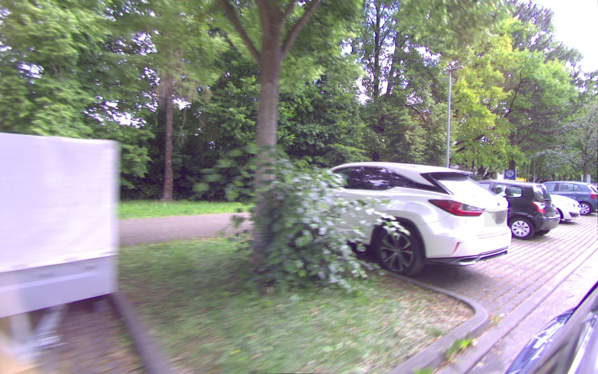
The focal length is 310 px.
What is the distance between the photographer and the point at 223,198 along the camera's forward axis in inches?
640

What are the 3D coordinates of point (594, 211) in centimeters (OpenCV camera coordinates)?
(1418, 129, 1464)

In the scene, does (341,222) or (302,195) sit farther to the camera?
(341,222)

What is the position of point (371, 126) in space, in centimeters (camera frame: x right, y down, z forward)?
(489, -353, 1984)

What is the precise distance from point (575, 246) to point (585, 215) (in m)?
8.58

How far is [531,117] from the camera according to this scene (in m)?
26.7

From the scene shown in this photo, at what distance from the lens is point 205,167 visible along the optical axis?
3.12 metres

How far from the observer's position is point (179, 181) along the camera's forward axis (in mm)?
16598

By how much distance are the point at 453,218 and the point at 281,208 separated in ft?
7.55

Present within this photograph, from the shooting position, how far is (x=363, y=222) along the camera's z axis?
16.8ft

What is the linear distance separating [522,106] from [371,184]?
2715 centimetres

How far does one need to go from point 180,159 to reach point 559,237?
14.4 metres

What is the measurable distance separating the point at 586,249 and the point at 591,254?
42cm

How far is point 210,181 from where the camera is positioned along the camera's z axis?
3072mm

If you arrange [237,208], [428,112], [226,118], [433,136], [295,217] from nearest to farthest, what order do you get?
[237,208], [295,217], [226,118], [433,136], [428,112]

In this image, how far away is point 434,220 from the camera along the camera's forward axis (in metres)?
4.17

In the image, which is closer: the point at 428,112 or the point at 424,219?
the point at 424,219

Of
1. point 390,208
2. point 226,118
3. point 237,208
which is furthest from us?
point 226,118

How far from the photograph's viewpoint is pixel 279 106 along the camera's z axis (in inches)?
164

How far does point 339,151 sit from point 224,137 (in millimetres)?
6585

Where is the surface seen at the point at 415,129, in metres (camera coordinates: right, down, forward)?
(6.94, -2.98, 17.73)

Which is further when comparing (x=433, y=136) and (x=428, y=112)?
(x=428, y=112)

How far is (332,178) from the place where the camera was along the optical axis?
436 cm
